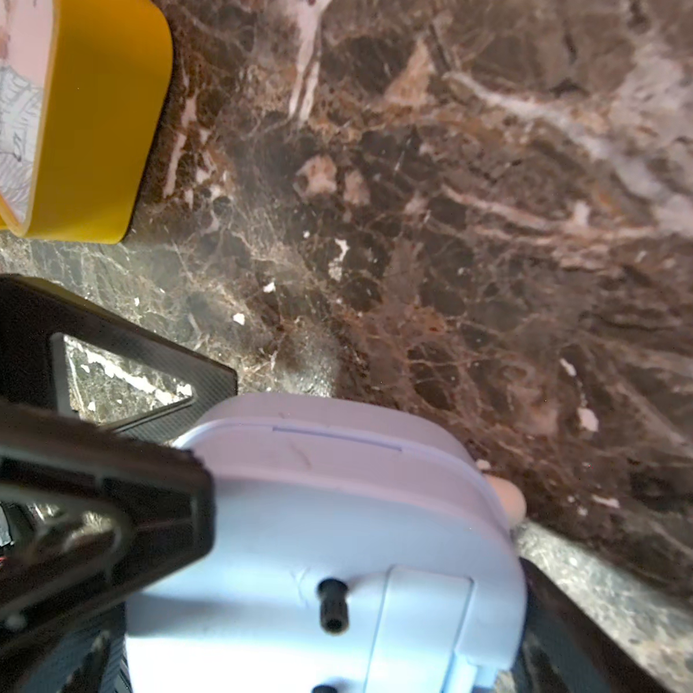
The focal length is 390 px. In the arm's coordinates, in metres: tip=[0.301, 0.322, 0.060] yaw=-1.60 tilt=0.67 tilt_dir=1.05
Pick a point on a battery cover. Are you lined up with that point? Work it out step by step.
Battery cover: pixel (423, 625)
Spot straight below the gripper: (312, 577)
Offset right in the picture: about 0.028 m
Offset up in the picture: about 0.002 m
Picture right, in the arm's axes = (cos(yaw), sin(yaw)) = (cos(-1.60), sin(-1.60)) = (-0.029, -1.000)
Picture up, in the arm's axes = (-sin(yaw), cos(yaw)) = (1.000, -0.029)
Move = offset right * picture right + offset up * picture up = 0.028 * (-0.029, -1.000) + 0.002 * (1.000, -0.029) = (0.001, -0.028) m
New position = tip + move = (0.301, 0.322) + (0.001, -0.028) = (0.302, 0.294) m
Length of the move = sqrt(0.001^2 + (-0.028)^2) = 0.028 m
Lined up (within 0.02 m)? 0.028 >= 0.02, so no
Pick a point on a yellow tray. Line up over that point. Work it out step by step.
Yellow tray: pixel (95, 131)
Spot straight below the gripper: (312, 577)
Offset right in the picture: about -0.111 m
Offset up in the picture: about 0.120 m
Picture right, in the arm's axes = (cos(yaw), sin(yaw)) = (cos(-1.60), sin(-1.60)) = (-0.029, -1.000)
Picture up, in the arm's axes = (-sin(yaw), cos(yaw)) = (1.000, -0.029)
Move = offset right * picture right + offset up * picture up = -0.111 * (-0.029, -1.000) + 0.120 * (1.000, -0.029) = (0.123, 0.108) m
New position = tip + move = (0.301, 0.322) + (0.123, 0.108) = (0.424, 0.430) m
Length of the move = sqrt(0.123^2 + 0.108^2) = 0.164 m
Lined up before the move (within 0.02 m)? 0.164 >= 0.02, so no
